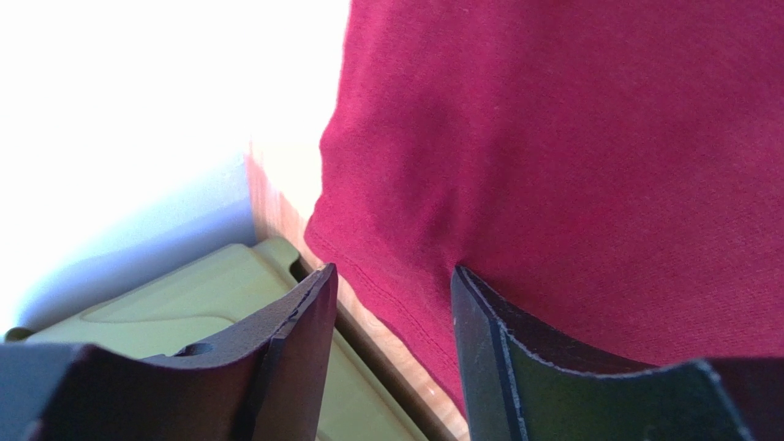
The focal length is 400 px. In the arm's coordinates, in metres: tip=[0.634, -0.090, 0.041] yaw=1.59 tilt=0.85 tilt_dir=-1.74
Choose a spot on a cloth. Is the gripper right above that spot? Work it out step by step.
Cloth: at (554, 136)
Spot straight below the gripper: (415, 261)
Error right in the picture ≈ 0.034 m
Error up in the picture ≈ 0.065 m
Picture right, in the arm's axes = (cos(yaw), sin(yaw)) = (cos(1.59), sin(1.59)) = (-0.019, 1.000)
Picture up, in the arm's axes = (-sin(yaw), cos(yaw)) = (-1.000, -0.019)
Move = error right × picture right + error up × picture up = 0.034 × (-0.019, 1.000) + 0.065 × (-1.000, -0.019) = (-0.066, 0.033) m
Goal = tip + move = (0.634, -0.090) + (-0.066, 0.033) = (0.568, -0.057) m
Length of the move = √((-0.066)² + 0.033²) = 0.074 m
Lined up (within 0.02 m)? 0.074 ≥ 0.02, so no
